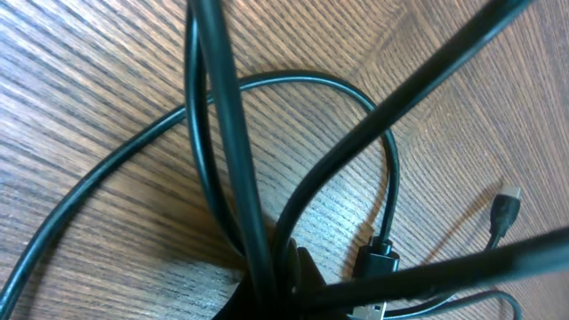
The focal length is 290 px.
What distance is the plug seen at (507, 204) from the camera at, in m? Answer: 0.153 metres
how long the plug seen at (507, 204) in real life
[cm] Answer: 3.0 centimetres
